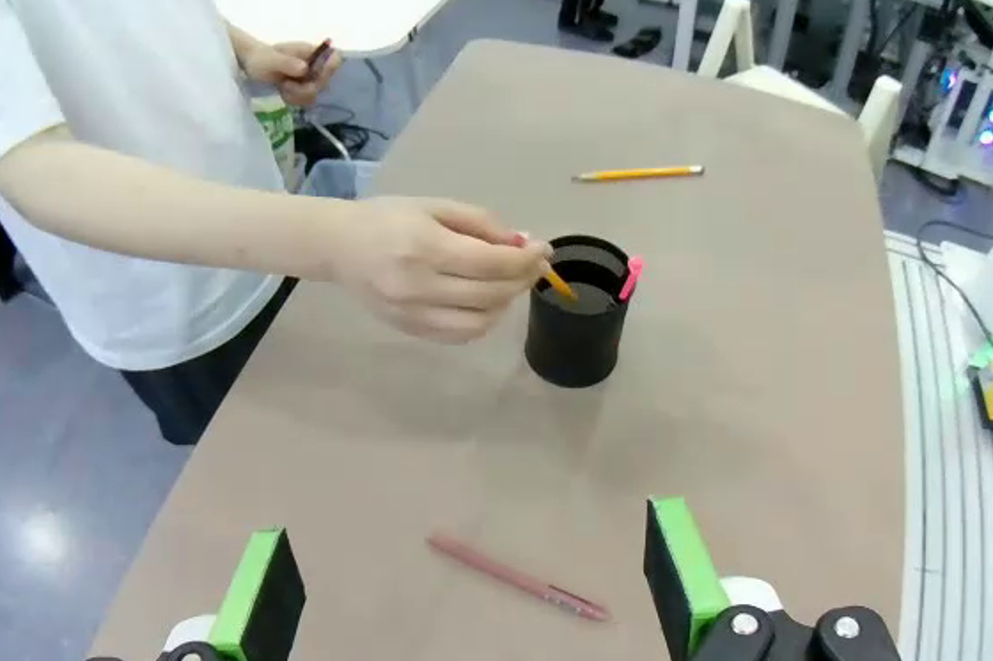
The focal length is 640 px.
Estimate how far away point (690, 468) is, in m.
0.49
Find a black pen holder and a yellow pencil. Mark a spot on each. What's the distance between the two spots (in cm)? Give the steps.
Black pen holder: pixel (578, 318), depth ≈ 46.6 cm
Yellow pencil: pixel (637, 174), depth ≈ 69.5 cm
Difference across the image ≈ 21.1 cm
Depth difference = 69.5 − 46.6 = 22.9 cm
Total distance = √(difference across the image² + depth difference²) = √(21.1² + 22.9²) = 31.1 cm
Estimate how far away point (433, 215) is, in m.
0.39
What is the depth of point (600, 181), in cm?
69.5
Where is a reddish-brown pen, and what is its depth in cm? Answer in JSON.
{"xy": [520, 578], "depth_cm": 44.2}
